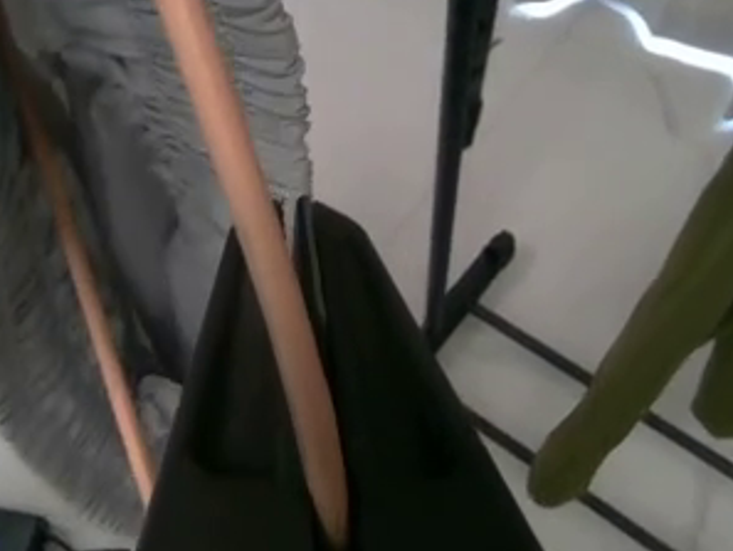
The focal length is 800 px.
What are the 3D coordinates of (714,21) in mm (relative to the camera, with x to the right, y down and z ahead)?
(559, -418, 1397)

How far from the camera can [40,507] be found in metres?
1.08

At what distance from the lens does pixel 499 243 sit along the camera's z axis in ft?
4.10

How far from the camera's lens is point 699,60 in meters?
1.45

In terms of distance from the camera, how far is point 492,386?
47.07 inches

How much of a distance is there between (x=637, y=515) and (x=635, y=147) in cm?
58.7

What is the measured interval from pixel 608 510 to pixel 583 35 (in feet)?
2.72

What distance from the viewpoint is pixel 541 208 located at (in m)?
1.33

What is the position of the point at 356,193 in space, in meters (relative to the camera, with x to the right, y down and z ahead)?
(-0.022, -0.137, 1.345)

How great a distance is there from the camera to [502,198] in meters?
1.33

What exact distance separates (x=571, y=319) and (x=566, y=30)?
1.884ft

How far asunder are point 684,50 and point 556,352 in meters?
0.62

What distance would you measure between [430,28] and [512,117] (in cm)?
24.6

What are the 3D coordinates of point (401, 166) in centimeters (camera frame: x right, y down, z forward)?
(5.2, -18.4, 136.9)

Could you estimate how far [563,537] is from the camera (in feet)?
3.64

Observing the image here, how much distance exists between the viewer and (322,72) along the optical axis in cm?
145.7

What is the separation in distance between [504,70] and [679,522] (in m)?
0.78

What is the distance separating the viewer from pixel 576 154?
1.38 meters
